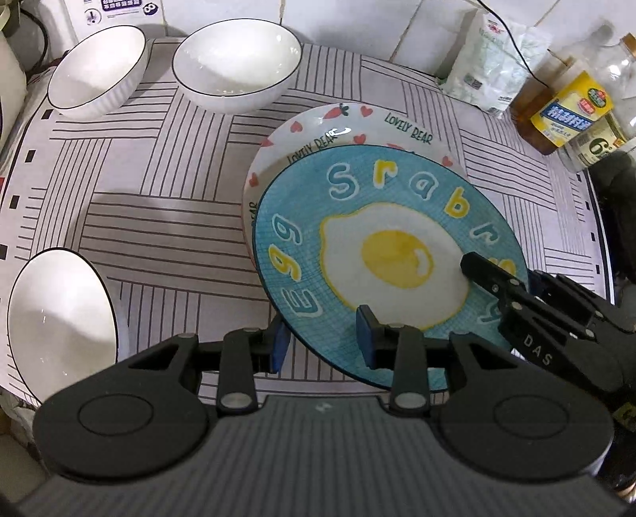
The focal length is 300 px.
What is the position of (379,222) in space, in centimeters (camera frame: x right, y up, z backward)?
(4.3, 2.3, -22.7)

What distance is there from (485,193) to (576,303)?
0.179m

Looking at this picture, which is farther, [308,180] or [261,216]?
[308,180]

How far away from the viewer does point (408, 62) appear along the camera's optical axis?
33.3cm

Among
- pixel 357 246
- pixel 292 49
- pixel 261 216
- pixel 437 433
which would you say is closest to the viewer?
pixel 437 433

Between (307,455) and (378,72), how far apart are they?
377 mm

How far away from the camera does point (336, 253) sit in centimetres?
20.5

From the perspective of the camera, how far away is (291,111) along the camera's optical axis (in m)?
0.277

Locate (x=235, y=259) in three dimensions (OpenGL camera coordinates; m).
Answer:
(-0.070, -0.005, -0.236)

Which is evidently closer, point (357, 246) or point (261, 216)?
point (261, 216)

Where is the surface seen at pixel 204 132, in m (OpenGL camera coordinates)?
(-0.111, 0.113, -0.254)

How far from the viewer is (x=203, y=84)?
25.0 cm

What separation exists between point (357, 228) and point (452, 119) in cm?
22.5

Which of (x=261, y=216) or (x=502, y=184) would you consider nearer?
(x=261, y=216)

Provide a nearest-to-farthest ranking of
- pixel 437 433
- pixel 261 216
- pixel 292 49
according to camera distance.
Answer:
1. pixel 437 433
2. pixel 261 216
3. pixel 292 49

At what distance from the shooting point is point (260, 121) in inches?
10.54

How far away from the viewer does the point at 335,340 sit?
0.161 metres

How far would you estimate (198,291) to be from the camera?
0.735 feet

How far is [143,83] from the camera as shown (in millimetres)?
251

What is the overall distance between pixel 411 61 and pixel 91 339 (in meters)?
0.472

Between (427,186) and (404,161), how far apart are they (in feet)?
0.095

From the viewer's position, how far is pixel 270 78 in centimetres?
26.7

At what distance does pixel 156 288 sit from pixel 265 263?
11.4cm
